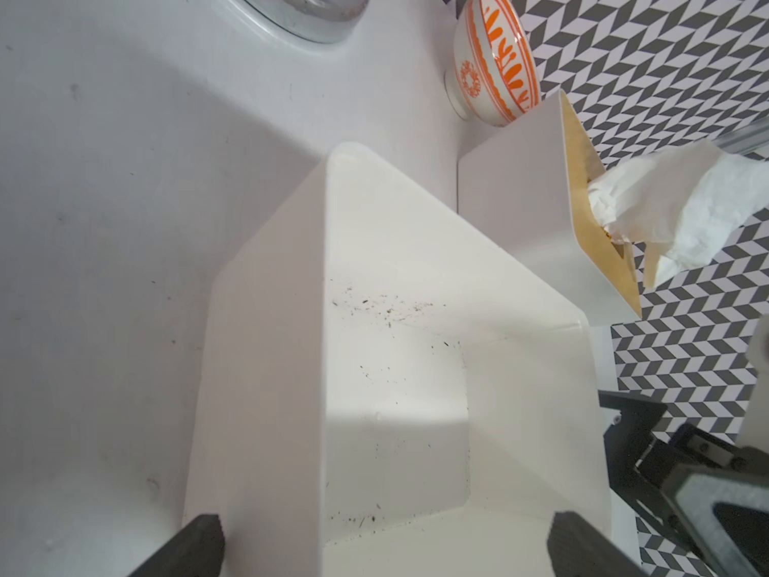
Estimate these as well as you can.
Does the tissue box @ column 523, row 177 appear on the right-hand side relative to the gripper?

Yes

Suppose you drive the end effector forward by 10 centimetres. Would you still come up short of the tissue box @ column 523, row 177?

Yes

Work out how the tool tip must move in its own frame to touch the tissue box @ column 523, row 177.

Right 12.1 centimetres, then up 6.6 centimetres, then forward 23.4 centimetres

